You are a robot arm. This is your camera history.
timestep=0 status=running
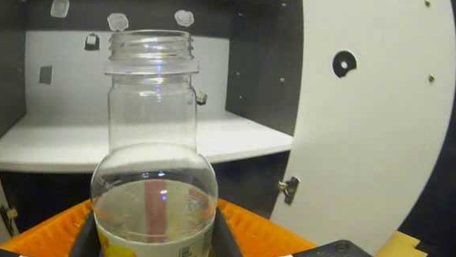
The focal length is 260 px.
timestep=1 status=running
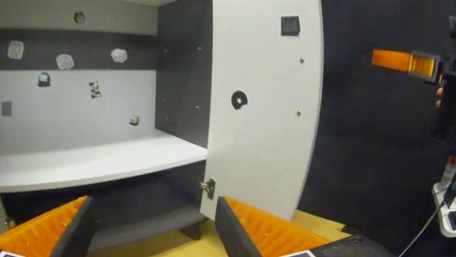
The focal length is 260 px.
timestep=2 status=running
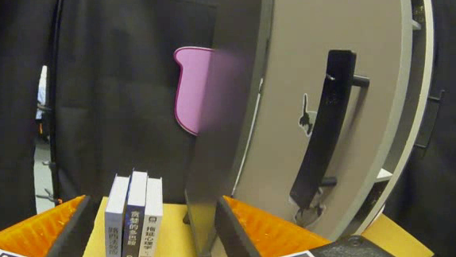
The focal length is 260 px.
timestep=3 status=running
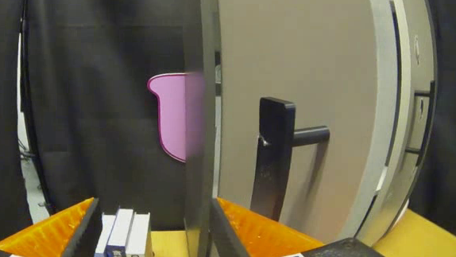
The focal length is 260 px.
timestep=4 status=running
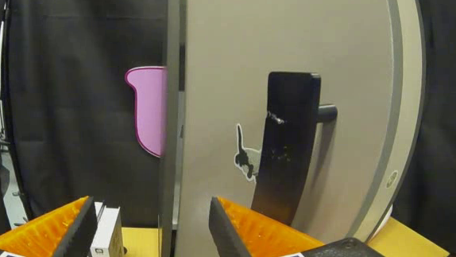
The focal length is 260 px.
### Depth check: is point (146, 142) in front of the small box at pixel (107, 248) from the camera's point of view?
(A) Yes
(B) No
(B) No

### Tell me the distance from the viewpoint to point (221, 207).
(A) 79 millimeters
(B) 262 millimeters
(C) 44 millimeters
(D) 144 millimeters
(D) 144 millimeters

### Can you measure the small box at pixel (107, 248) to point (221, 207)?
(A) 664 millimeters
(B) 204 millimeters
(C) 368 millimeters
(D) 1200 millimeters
(C) 368 millimeters

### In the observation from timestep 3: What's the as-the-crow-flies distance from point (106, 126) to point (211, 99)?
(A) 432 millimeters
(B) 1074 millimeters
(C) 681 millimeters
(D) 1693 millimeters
(A) 432 millimeters

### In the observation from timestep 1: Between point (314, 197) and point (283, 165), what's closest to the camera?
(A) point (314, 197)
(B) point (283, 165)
(B) point (283, 165)

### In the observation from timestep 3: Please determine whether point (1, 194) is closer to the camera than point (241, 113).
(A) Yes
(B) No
(B) No

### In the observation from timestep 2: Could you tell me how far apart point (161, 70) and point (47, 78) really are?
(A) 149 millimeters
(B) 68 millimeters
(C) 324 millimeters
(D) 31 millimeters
(C) 324 millimeters

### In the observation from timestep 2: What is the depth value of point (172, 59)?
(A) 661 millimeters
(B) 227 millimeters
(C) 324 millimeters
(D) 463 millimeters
(A) 661 millimeters

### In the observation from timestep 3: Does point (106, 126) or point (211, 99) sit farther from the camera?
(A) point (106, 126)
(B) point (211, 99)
(A) point (106, 126)

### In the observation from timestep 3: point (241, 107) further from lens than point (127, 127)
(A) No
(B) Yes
(A) No

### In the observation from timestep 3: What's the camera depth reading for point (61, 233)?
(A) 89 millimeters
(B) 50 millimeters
(A) 89 millimeters

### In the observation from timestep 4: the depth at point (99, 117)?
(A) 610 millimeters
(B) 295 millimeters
(A) 610 millimeters

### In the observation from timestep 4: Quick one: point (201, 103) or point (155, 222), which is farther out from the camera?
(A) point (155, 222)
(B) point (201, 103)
(A) point (155, 222)

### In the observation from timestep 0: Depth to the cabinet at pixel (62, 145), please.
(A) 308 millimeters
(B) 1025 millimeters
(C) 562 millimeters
(A) 308 millimeters

